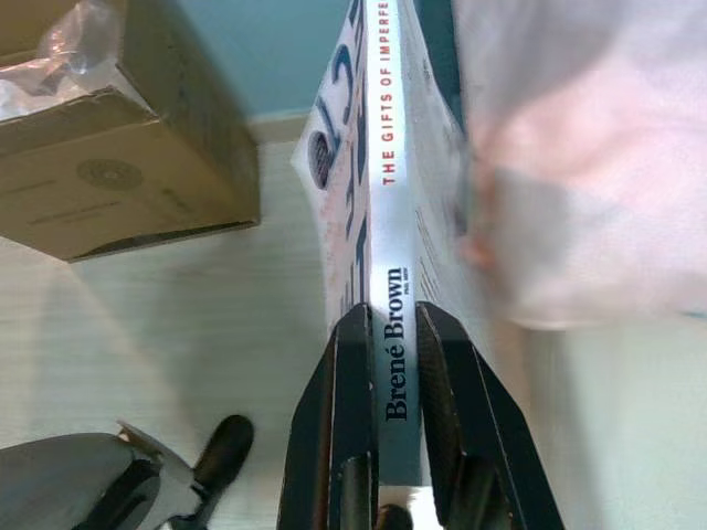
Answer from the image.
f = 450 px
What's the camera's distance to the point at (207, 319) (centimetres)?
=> ~85.3 centimetres
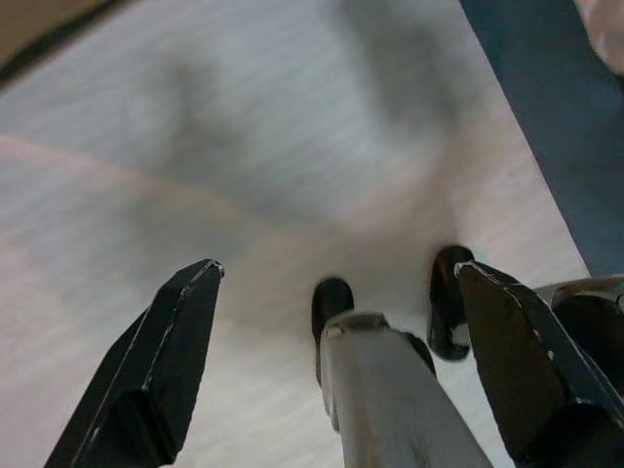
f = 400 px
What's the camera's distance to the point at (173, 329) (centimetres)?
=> ~7.7 centimetres
